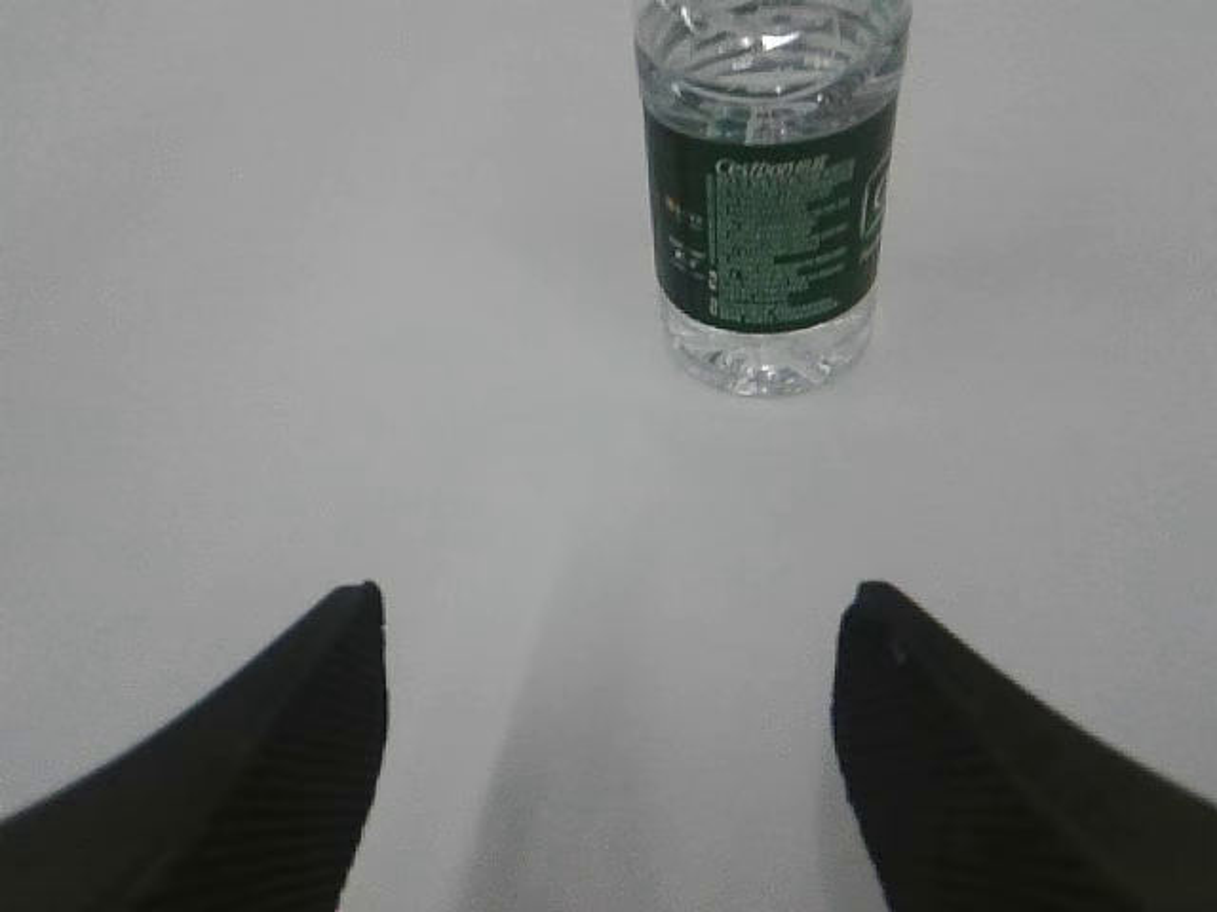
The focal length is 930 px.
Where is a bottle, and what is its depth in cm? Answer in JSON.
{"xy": [767, 94], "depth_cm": 19.0}
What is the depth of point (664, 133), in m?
0.21
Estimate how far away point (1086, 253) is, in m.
0.28
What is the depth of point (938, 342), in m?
0.26
